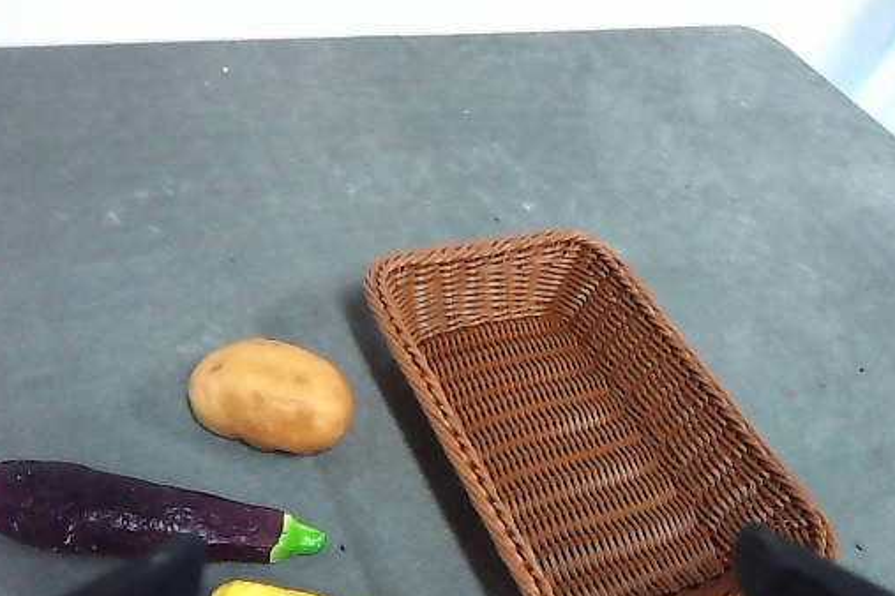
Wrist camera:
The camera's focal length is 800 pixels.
How far should I advance the hand so its fingertips are level with the basket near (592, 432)? Answer in a sentence. Answer: The along-axis distance from the fingertips to the basket works out to 38.0 cm.
How far across, left or right, is the basket from the jaws? Answer in a sentence. Answer: Compared with the fingertips, the basket sits off to the side by 8.1 cm right.
